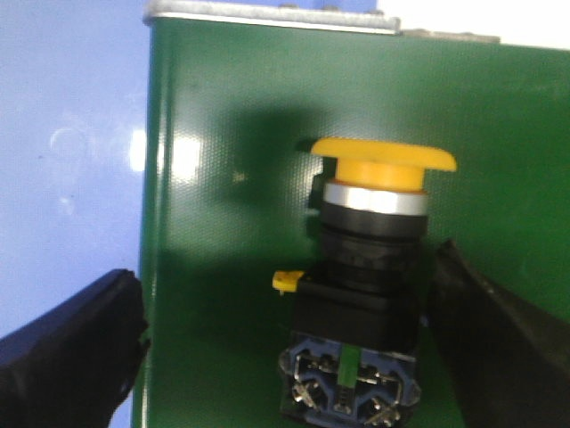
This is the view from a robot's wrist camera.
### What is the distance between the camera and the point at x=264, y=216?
Approximately 13.4cm.

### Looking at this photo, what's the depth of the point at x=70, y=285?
Somewhere near 17.0cm.

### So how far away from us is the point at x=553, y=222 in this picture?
Roughly 13.5cm.

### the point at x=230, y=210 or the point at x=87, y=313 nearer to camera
The point at x=87, y=313 is nearer.

